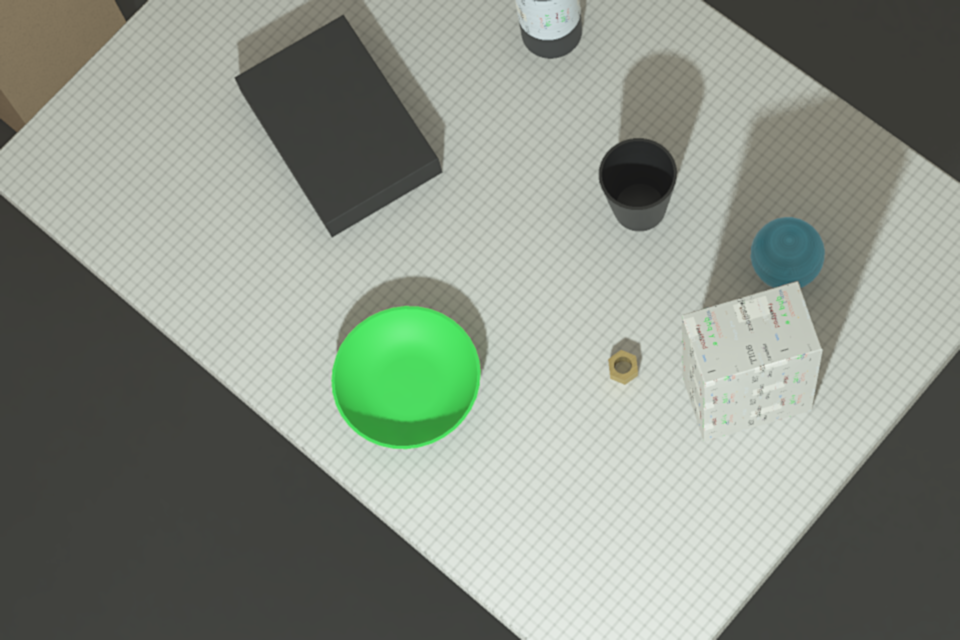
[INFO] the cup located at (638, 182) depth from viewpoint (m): 1.92
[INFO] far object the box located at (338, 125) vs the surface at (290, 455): surface at (290, 455)
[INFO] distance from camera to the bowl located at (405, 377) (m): 1.88
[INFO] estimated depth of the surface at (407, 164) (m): 1.92
